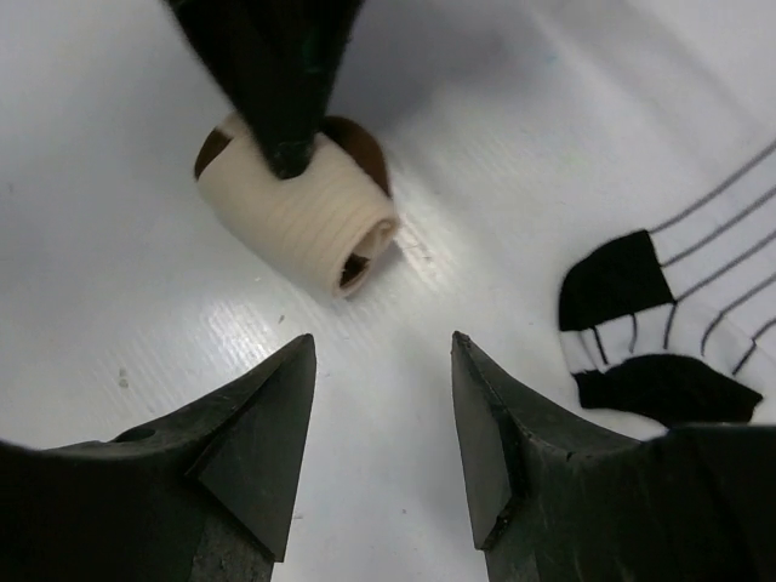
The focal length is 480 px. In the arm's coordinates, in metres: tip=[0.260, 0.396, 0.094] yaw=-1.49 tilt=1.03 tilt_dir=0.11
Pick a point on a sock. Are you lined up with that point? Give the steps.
Sock: at (667, 312)
Going straight down, the gripper lands at: (398, 352)
Offset right in the picture ≈ 0.125 m
Offset up in the picture ≈ 0.018 m
Picture right, in the arm's axes = (cos(yaw), sin(yaw)) = (cos(-1.49), sin(-1.49)) = (0.081, -0.997)
Picture up, in the arm's axes = (-sin(yaw), cos(yaw)) = (0.997, 0.081)
Move = offset right × picture right + offset up × picture up = 0.125 × (0.081, -0.997) + 0.018 × (0.997, 0.081) = (0.028, -0.123) m
New position = tip + move = (0.260, 0.396) + (0.028, -0.123) = (0.288, 0.273) m
Length of the move = √(0.028² + (-0.123)²) = 0.126 m
Lined up (within 0.02 m)? 0.126 ≥ 0.02, so no
